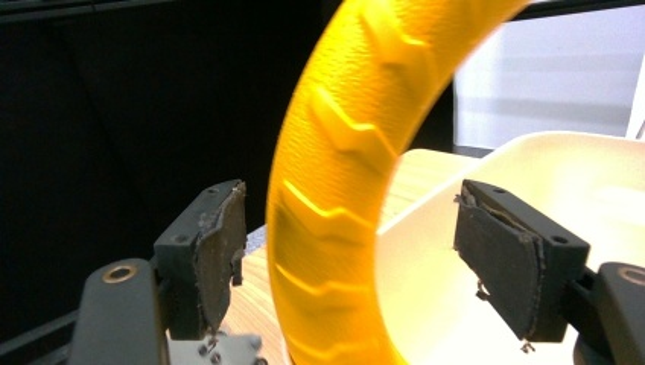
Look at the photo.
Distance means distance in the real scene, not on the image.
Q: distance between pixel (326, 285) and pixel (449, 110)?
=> 1.676 m
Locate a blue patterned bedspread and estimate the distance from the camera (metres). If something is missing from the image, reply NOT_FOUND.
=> NOT_FOUND
